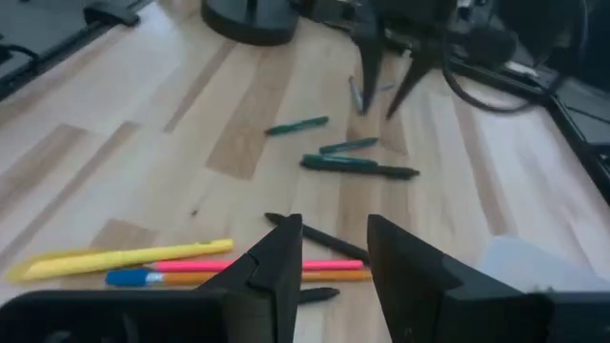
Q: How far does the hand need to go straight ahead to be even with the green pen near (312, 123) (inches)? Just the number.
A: 10.7
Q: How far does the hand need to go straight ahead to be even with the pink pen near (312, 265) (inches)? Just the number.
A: 4.4
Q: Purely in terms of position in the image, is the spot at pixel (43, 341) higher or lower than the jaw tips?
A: lower
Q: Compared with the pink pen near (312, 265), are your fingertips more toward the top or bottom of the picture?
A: top
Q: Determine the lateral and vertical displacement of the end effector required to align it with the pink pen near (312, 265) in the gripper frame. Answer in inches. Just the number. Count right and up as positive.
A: -0.2, -4.0
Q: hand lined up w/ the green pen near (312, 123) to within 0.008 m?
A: no
